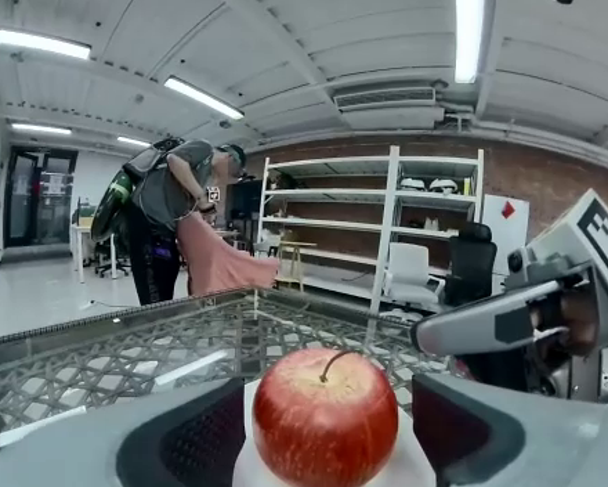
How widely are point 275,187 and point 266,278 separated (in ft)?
7.185

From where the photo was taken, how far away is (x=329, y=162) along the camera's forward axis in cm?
294.7

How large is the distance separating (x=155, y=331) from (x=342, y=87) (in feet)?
11.082

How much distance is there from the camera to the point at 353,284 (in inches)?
119.05

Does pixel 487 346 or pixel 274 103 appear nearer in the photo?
pixel 487 346

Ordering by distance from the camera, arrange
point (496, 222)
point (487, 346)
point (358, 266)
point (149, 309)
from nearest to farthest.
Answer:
point (487, 346)
point (149, 309)
point (496, 222)
point (358, 266)

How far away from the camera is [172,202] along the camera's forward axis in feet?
3.987

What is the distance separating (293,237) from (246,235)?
1.241 meters

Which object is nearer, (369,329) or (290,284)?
(369,329)

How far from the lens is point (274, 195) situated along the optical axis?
3517 millimetres

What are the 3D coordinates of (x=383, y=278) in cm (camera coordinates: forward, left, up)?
(237.7, -95.9, -41.4)

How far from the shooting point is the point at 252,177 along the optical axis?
13.390 feet

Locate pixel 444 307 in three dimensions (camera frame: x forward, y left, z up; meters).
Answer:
(1.752, -1.414, -0.622)

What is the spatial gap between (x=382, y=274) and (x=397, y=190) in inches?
42.88

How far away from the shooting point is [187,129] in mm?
4362

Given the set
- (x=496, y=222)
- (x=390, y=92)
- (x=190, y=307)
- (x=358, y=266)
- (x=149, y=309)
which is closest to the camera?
(x=149, y=309)

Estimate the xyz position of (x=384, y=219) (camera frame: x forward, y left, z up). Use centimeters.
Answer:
(240.9, -96.2, 31.1)

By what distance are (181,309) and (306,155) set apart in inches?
157.44

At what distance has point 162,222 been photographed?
1.197 meters

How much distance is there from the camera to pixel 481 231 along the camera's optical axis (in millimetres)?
1661

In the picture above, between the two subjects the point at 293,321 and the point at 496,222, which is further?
the point at 496,222

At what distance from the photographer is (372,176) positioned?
3194 millimetres

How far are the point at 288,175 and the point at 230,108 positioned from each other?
137.4 centimetres
